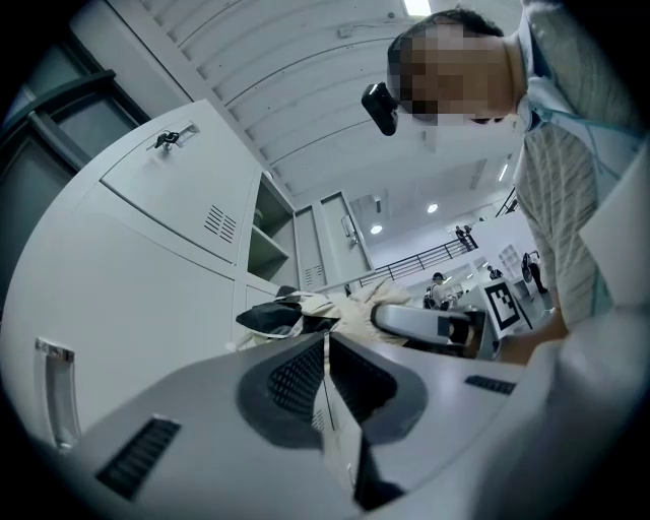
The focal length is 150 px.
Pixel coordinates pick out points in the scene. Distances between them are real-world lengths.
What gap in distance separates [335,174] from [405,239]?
5.749 metres

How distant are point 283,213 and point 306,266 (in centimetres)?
31.1

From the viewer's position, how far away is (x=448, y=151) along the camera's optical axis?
4.536 ft

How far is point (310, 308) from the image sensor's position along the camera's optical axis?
13.1 cm

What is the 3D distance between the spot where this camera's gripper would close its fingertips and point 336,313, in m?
0.029

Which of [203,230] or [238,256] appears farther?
[238,256]

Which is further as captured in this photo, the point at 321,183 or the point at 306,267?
the point at 321,183

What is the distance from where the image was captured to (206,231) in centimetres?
22.8

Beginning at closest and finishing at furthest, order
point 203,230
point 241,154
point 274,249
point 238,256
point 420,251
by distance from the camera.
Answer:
point 203,230 < point 238,256 < point 241,154 < point 274,249 < point 420,251

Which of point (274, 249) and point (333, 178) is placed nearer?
point (274, 249)

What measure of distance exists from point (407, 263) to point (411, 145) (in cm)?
582.0

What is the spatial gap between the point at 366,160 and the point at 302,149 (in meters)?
0.746

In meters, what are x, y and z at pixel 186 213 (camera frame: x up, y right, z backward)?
(0.076, -0.230, -0.194)

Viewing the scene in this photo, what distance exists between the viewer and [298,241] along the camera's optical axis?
2.078ft

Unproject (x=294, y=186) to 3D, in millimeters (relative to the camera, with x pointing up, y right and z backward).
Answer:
(900, -400, -1750)

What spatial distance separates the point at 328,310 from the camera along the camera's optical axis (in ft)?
0.450

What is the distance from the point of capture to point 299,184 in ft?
5.688

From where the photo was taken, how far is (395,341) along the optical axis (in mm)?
137

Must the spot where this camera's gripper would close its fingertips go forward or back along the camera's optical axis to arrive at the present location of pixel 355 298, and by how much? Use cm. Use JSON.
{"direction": "forward", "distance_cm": 4.6}

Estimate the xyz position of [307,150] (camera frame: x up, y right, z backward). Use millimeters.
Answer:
(1134, -203, -1392)

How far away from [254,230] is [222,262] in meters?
0.237

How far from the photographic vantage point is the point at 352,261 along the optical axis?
1.645 feet

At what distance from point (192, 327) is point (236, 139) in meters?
0.551

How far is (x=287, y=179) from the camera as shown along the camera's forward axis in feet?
5.411

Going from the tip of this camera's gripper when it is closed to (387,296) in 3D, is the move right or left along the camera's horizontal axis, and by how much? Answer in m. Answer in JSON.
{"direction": "right", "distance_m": 0.056}

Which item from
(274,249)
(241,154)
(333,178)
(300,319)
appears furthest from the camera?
(333,178)

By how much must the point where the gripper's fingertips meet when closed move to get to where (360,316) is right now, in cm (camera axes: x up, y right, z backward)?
(-0.2, 2.5, -3.3)
